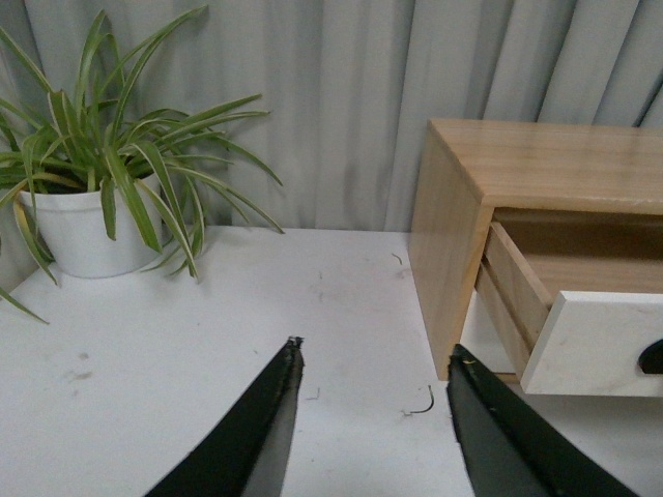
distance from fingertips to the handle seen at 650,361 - 9.4 inches
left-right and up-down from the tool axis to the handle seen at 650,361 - right by 7.2 inches; down by 4.3 inches
